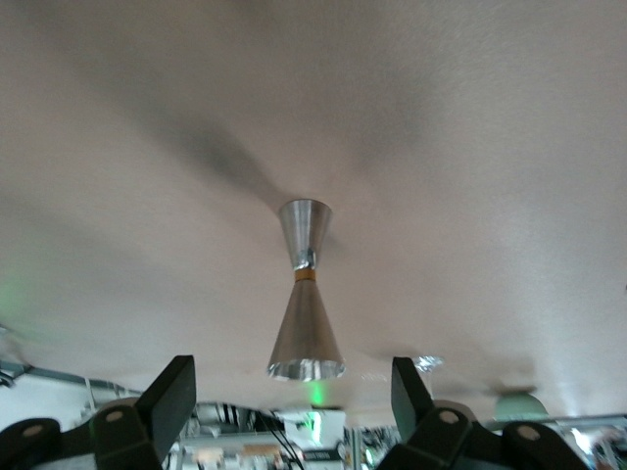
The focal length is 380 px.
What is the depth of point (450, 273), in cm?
37.4
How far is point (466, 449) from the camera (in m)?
0.10
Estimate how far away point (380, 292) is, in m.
0.41
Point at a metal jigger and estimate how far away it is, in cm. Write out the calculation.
Pixel: (305, 295)
Edge pixels: (306, 199), (306, 382)
Size in the image = 382 - 199 = 183 px
True size: about 12.2 cm
Distance = focal length * true size / size in the image = 380 * 12.2 / 183 = 25.3 cm
